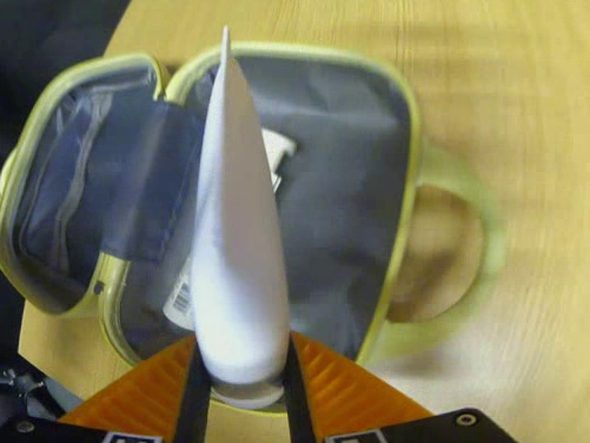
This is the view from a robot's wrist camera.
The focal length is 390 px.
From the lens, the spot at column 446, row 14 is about 0.294 meters away.
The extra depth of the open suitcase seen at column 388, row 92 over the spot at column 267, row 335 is 0.137 meters.
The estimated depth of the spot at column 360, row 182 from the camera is 0.279 meters.
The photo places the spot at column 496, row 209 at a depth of 0.262 meters.
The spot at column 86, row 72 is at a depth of 0.330 meters.
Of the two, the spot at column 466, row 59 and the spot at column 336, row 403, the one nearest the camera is the spot at column 336, row 403.
